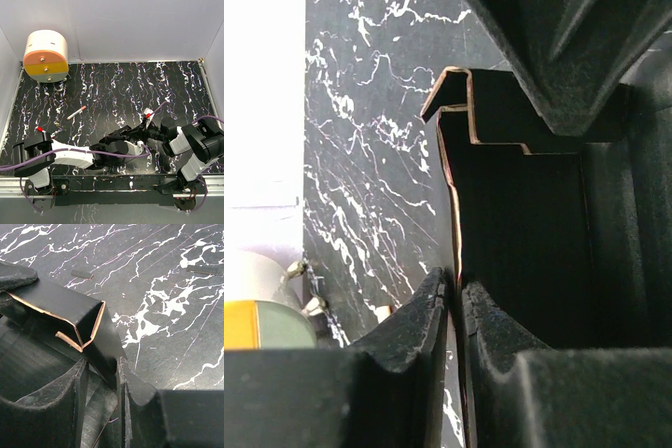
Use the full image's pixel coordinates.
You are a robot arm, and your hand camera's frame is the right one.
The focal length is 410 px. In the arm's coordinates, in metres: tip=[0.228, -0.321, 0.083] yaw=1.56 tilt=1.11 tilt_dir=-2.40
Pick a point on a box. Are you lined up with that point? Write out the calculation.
Box: pixel (522, 224)
Going straight down, the gripper lands at: (579, 251)
Gap right in the picture ≈ 0.006 m, ignoring height (the point only appears left of the landing spot because of the viewpoint)
Gap up in the picture ≈ 0.017 m
Picture right, in the arm's axes = (cos(yaw), sin(yaw)) = (cos(1.56), sin(1.56)) = (0.011, 1.000)
Picture up, in the arm's axes = (-sin(yaw), cos(yaw)) = (-1.000, 0.011)
Move = gap right · picture right + gap up · picture up = 0.006 · (0.011, 1.000) + 0.017 · (-1.000, 0.011) = (-0.017, 0.006) m
New position = tip + move = (0.228, -0.321) + (-0.017, 0.006) = (0.211, -0.315) m
Distance to move = √((-0.017)² + 0.006²) = 0.018 m
Lined up (within 0.02 m)? 0.018 < 0.02, so yes
